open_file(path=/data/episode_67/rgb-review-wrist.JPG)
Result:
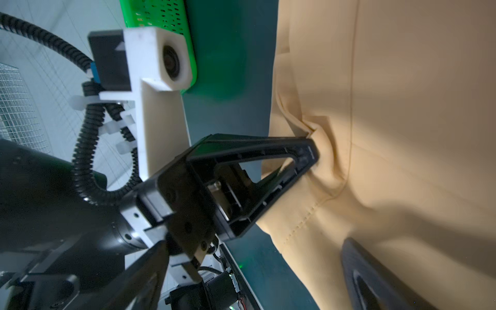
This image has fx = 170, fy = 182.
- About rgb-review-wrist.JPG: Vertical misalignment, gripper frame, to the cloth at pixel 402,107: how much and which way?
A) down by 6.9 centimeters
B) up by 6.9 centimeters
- B
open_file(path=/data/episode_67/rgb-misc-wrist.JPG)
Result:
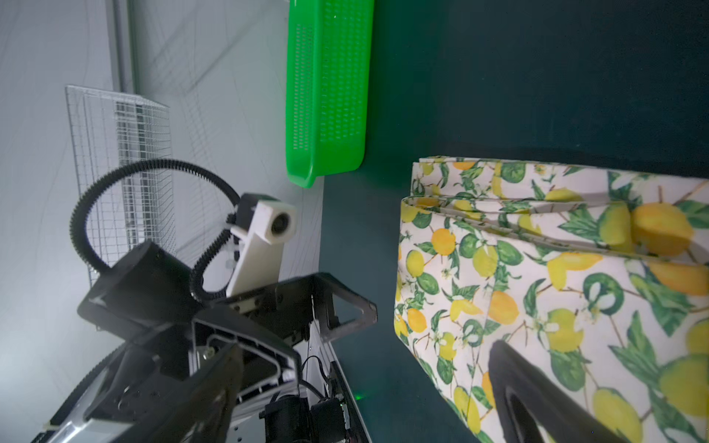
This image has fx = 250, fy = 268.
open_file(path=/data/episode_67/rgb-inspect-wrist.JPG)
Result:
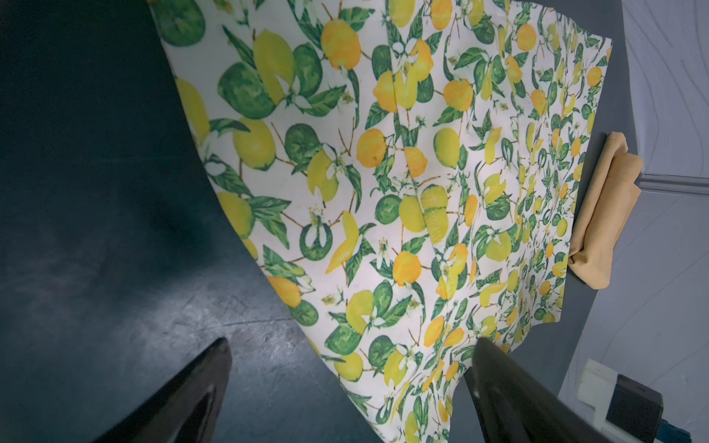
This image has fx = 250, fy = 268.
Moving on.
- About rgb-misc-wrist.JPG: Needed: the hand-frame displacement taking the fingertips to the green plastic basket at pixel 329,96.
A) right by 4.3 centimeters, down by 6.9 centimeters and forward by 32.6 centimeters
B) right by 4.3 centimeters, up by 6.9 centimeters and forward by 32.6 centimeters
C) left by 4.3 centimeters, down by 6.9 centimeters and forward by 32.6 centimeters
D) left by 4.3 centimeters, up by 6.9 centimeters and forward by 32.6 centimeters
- D
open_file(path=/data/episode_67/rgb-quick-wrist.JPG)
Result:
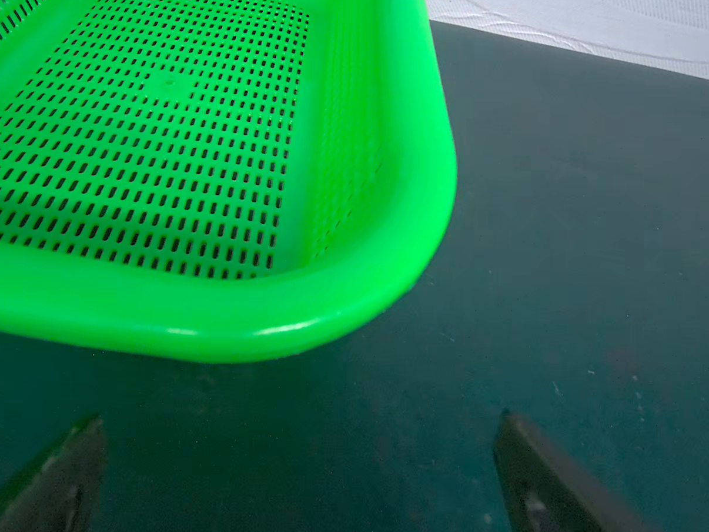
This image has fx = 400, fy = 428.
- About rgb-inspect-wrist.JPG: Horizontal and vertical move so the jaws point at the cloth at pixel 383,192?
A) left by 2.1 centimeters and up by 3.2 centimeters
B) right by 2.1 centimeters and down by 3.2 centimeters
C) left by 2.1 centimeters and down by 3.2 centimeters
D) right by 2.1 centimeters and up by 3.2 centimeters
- D
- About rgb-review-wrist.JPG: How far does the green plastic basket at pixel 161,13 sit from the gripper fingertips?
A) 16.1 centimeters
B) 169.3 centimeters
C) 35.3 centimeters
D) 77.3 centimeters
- C
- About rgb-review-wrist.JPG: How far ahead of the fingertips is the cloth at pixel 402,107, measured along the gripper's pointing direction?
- 1.4 centimeters.
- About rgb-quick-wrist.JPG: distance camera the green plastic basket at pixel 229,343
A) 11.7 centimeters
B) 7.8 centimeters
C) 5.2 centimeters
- B
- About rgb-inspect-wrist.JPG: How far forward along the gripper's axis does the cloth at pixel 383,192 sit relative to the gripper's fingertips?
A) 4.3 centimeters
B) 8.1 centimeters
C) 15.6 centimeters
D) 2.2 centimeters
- B
